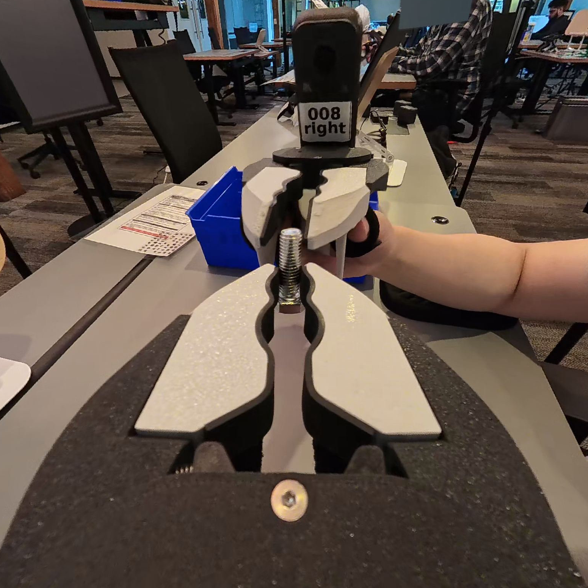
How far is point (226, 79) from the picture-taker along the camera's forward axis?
4377 millimetres

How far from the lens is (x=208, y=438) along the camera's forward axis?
0.064m

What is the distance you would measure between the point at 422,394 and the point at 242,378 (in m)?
0.043

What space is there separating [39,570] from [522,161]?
3.834 m

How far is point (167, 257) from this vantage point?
0.545m

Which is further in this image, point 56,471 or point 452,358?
point 452,358

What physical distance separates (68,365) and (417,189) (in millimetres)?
857

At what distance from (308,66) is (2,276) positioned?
7.152ft

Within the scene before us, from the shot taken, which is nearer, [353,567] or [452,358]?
[353,567]

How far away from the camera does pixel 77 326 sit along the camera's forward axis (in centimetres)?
42.1

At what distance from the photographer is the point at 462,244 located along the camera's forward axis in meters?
0.360

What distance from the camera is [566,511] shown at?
10.37 inches

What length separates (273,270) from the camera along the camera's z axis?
4.68 inches

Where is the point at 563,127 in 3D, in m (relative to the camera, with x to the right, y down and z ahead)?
(2.892, -1.805, 3.245)

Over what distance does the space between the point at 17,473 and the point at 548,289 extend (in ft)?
1.876

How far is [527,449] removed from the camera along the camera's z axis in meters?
0.301

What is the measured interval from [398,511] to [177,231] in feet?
2.087

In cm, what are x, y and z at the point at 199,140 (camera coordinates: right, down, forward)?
(-40.3, -65.5, 127.2)

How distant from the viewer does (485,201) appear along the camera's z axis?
2.255 meters

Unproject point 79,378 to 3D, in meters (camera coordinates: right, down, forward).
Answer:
(-0.252, 0.097, 0.360)
